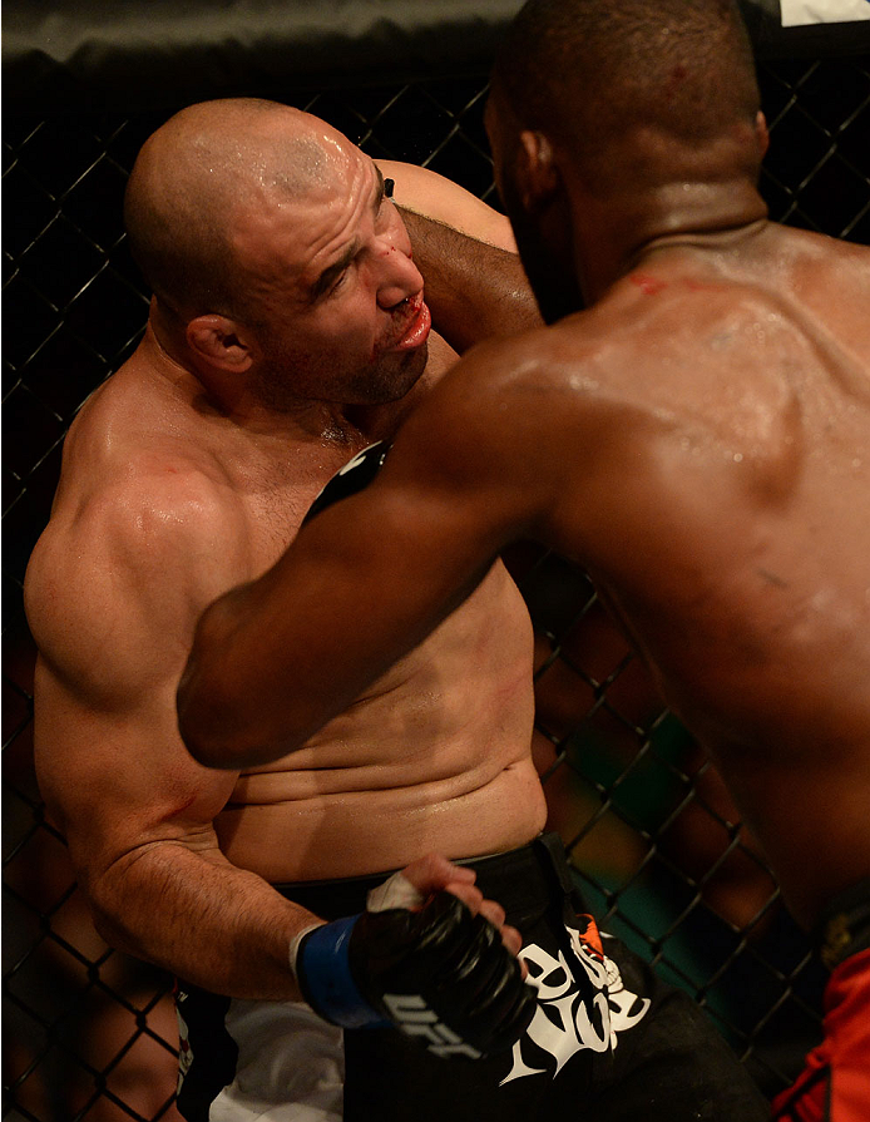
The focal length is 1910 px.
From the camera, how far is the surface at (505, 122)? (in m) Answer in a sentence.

It's roughly 1.48 metres from the lens.

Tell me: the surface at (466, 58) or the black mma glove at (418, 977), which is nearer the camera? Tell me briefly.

Looks like the black mma glove at (418, 977).

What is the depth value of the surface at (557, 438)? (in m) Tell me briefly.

About 1.34 metres from the camera.

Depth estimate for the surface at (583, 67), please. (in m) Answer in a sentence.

The camera is 1.41 metres from the surface at (583, 67).

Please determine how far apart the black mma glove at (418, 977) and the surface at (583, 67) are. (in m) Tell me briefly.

approx 0.68 metres

